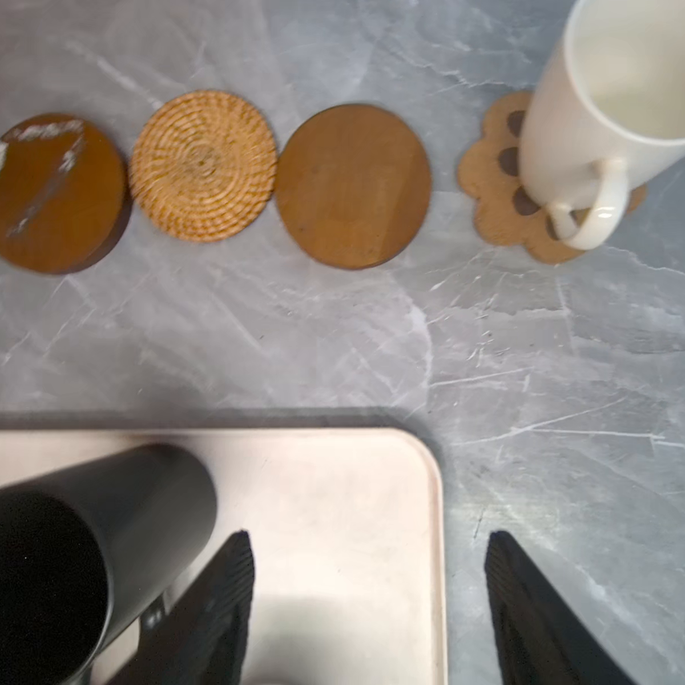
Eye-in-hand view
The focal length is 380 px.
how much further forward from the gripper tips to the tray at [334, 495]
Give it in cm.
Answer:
12.0 centimetres
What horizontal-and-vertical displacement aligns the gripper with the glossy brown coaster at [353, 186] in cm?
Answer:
Left by 2.0 centimetres, up by 5.5 centimetres
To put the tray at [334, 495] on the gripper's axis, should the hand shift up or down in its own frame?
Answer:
Down
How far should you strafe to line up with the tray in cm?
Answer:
Left by 3.1 centimetres
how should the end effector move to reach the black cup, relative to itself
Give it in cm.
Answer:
Left by 18.3 centimetres, down by 11.5 centimetres, forward by 8.0 centimetres
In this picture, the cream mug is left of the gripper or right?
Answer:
Right
